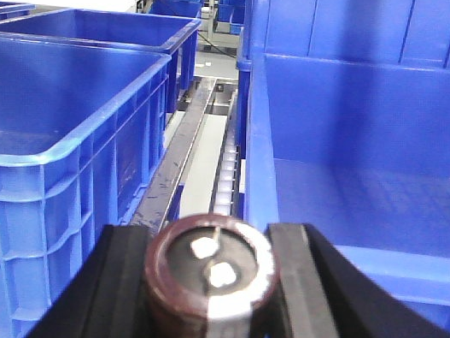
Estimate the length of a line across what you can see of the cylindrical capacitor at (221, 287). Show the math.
Real size ≈ 2.4 cm
Endpoints: (147, 287), (275, 287)
Size in the image = 275 − 147 = 128 px
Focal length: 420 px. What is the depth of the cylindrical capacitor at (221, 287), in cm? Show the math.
Depth = focal length × real size ÷ size in the image = 420 × 2.4 ÷ 128 = 7.9 cm
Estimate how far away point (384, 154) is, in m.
0.646
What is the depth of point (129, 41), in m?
1.085
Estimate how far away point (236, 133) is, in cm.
78.5
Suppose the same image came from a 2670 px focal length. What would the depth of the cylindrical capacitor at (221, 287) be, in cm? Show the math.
Depth = focal length × real size ÷ size in the image = 2670 × 2.4 ÷ 128 = 50.1 cm
